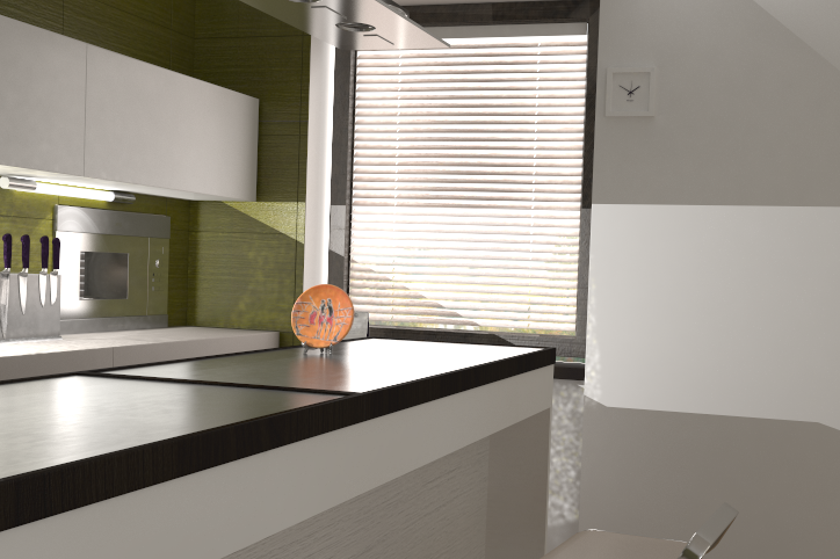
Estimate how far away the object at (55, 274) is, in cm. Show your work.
Endpoints: (55, 236), (55, 304)
Physical size ≈ 22.9 cm
Size in the image = 304 - 236 = 68 px
Focal length ≈ 1030 px
Depth = focal length * physical size / size in the image = 1030 * 22.9 / 68 = 346.9 cm
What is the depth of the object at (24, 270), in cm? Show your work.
Endpoints: (25, 234), (21, 312)
Physical size ≈ 25.3 cm
Size in the image = sqrt((25 - 21)^2 + (312 - 234)^2) = 78 px
Depth = focal length * physical size / size in the image = 1030 * 25.3 / 78 = 334.1 cm
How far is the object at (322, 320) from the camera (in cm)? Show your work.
Endpoints: (322, 284), (322, 348)
Physical size ≈ 18.1 cm
Size in the image = 348 - 284 = 64 px
Depth = focal length * physical size / size in the image = 1030 * 18.1 / 64 = 291.3 cm
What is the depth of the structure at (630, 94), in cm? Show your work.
Endpoints: (606, 91), (655, 91)
Physical size ≈ 18.2 cm
Size in the image = 655 - 606 = 49 px
Depth = focal length * physical size / size in the image = 1030 * 18.2 / 49 = 382.6 cm
